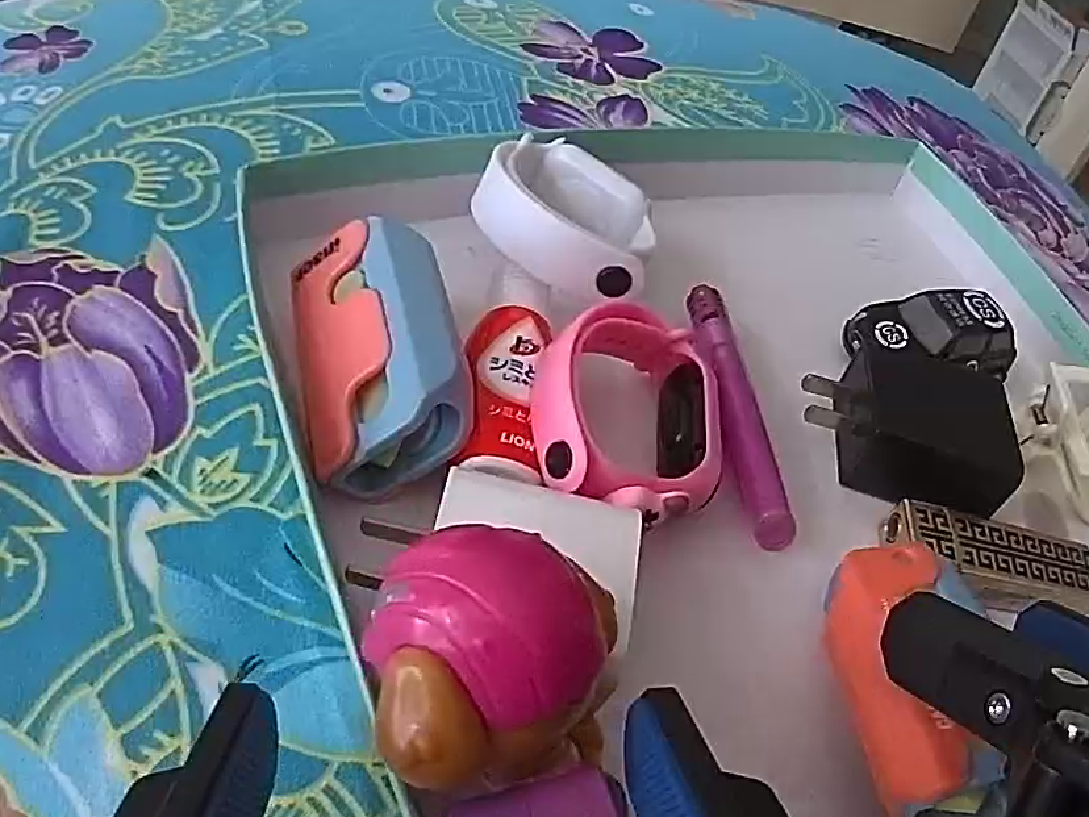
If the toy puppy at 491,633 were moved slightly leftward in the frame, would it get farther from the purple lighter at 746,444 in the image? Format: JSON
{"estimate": "yes"}

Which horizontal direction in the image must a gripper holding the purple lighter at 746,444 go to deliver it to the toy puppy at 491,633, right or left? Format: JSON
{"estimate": "left"}

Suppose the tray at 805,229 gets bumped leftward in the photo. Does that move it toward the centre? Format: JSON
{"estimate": "yes"}

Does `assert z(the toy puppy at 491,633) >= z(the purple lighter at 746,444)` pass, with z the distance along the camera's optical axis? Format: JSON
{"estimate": "no"}

